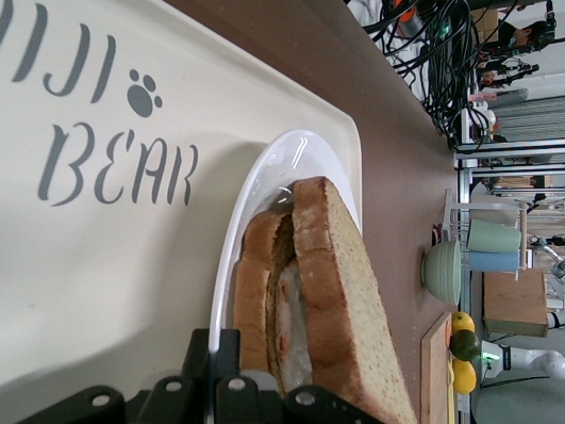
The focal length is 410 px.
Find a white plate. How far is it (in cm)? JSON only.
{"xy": [299, 155], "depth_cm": 24.0}
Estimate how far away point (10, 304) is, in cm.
12.6
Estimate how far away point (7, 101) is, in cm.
12.7
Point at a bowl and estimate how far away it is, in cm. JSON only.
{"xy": [442, 262], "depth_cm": 73.6}
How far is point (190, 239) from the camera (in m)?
0.199
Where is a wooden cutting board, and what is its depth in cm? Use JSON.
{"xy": [434, 342], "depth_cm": 77.4}
